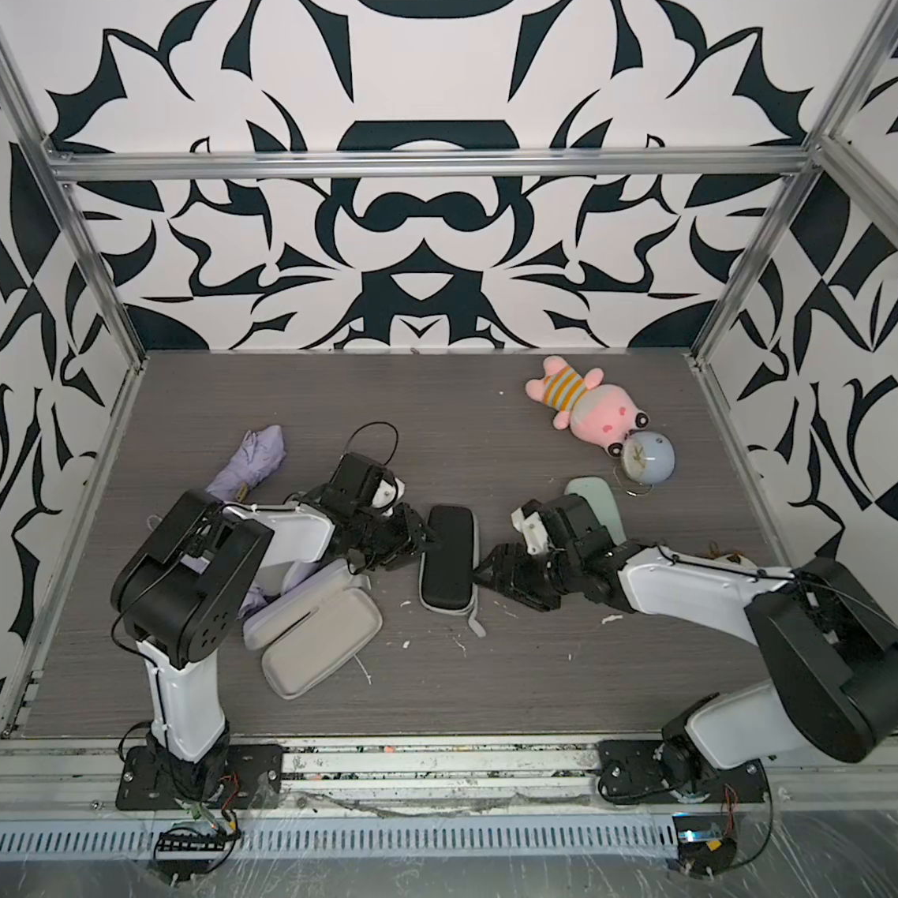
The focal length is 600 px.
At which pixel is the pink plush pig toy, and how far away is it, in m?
(604, 416), 1.048 m
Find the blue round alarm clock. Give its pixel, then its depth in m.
(649, 458), 0.974 m
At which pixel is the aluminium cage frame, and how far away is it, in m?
(820, 155), 0.906 m
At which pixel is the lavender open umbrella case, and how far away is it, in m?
(334, 631), 0.858 m
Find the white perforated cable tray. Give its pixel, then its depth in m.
(462, 837), 0.714 m
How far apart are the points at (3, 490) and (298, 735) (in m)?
0.55
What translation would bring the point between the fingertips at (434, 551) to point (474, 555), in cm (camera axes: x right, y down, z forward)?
6.1, 0.4, -0.8
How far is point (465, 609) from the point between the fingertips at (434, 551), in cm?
10.3
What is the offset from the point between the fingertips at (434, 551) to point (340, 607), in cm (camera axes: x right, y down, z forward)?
-14.1, 7.2, -4.5
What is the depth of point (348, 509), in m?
0.79
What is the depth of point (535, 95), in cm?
88.2
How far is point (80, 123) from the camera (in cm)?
90.7
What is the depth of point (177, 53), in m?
0.83
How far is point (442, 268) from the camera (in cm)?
112.4
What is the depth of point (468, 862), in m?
0.70
